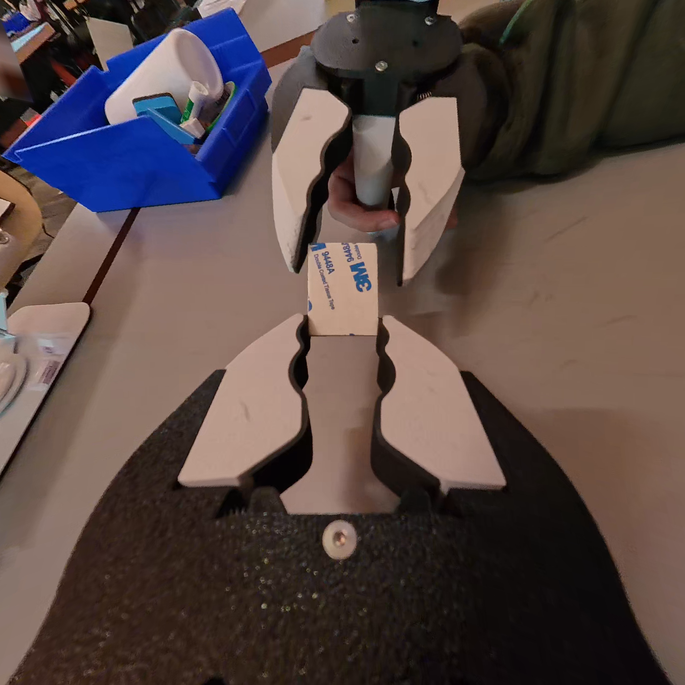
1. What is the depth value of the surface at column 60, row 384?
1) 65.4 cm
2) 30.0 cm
2
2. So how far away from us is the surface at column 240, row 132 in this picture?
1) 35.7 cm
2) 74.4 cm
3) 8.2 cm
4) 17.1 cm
1
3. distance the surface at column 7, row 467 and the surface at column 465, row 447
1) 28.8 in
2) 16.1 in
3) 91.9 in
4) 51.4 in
2
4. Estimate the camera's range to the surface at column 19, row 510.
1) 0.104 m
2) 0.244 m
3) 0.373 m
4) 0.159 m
2
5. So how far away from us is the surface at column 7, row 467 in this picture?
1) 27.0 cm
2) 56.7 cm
1
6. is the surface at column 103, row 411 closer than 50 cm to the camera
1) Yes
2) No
1
